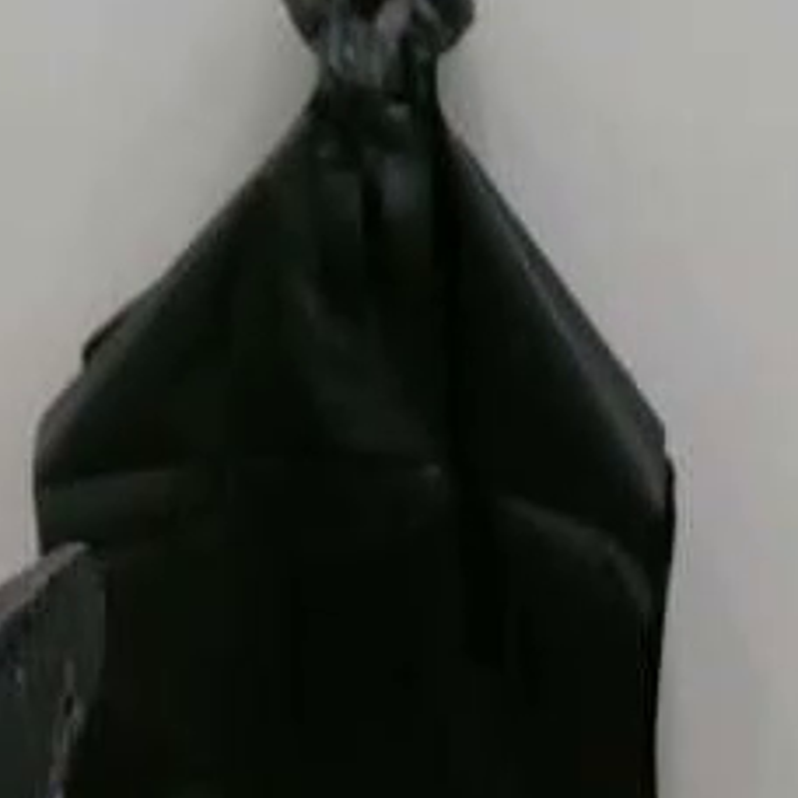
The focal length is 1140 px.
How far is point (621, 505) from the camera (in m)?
0.46
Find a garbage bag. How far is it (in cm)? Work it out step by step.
Pixel: (355, 460)
Endpoints: (39, 512), (668, 551)
Apparent size = √((668 − 39)² + (551 − 512)²) = 630 px
True size ≈ 26.9 cm
Depth = focal length × true size / apparent size = 1140 × 26.9 / 630 = 48.7 cm
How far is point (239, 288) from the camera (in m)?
0.50
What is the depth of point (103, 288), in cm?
54.2
